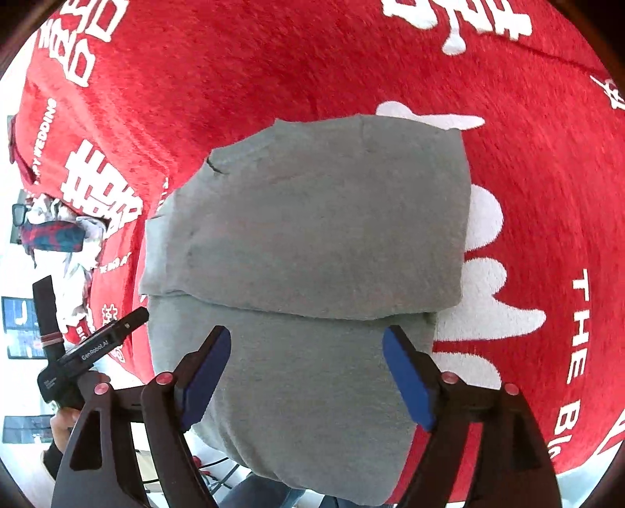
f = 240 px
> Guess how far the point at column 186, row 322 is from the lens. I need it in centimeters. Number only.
26.5
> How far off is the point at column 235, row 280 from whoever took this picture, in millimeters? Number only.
234
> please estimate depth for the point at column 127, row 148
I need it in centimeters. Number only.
32.1
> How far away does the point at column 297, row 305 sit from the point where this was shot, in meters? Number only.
0.194
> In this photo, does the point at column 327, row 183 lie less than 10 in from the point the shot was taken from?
yep
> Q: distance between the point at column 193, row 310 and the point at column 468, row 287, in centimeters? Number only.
28.0
